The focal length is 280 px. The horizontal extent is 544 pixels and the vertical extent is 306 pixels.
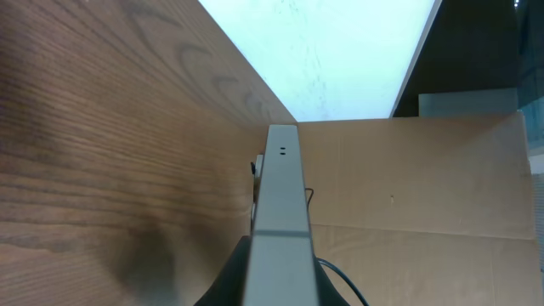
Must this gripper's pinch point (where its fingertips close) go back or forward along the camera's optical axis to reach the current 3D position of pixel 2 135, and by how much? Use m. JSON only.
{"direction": "forward", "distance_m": 0.095}

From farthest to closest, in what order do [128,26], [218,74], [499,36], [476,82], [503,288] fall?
[476,82], [503,288], [499,36], [218,74], [128,26]

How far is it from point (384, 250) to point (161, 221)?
86.1cm

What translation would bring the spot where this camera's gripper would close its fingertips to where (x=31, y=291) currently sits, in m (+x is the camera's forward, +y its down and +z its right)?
(0.114, 0.072, -0.185)

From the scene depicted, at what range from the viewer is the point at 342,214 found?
40.94 inches

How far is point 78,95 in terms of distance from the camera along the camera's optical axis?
24.3 centimetres

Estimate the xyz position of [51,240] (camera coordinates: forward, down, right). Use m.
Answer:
(0.223, 0.071, -0.182)

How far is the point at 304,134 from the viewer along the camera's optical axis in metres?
1.14

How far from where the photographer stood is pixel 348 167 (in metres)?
1.06

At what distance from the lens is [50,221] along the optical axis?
0.22 m

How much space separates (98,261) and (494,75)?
1.16 meters

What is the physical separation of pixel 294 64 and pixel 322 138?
1.721 feet

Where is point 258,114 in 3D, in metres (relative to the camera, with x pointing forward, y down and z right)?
(0.707, -0.100, -0.040)

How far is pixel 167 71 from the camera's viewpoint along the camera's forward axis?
0.36 metres

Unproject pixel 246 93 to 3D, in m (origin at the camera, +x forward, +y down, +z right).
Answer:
(0.629, -0.137, -0.062)

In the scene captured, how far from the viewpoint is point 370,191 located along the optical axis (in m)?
1.02

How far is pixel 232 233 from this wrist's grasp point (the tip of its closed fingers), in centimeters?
48.6

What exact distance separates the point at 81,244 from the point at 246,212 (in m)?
0.40

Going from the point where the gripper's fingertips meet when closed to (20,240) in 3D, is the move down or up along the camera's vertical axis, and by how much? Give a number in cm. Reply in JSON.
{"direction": "down", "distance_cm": 3.1}

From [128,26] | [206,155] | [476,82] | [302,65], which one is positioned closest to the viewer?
[128,26]

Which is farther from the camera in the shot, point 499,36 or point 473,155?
point 473,155

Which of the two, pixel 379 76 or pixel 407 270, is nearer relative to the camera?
pixel 379 76

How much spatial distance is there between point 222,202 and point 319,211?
0.63 metres

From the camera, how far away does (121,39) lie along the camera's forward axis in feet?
0.94

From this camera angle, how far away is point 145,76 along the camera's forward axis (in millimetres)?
321

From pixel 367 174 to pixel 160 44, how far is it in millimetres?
875
